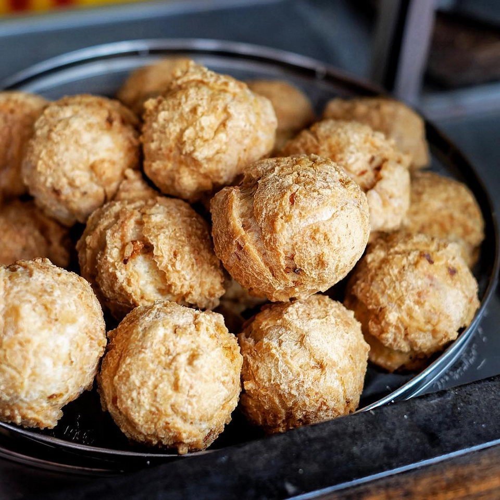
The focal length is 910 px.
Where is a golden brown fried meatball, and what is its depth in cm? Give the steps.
Pixel: (290, 226)
Endpoints: (215, 248), (367, 204)
Size in pixels = √((367 − 215)² + (248 − 204)²) = 158 px
Actual size ≈ 4.6 cm
Depth = focal length × actual size ÷ size in pixels = 910 × 4.6 ÷ 158 = 26.5 cm
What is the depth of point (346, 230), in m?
0.26
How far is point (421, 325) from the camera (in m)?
0.28
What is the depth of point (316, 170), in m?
0.27
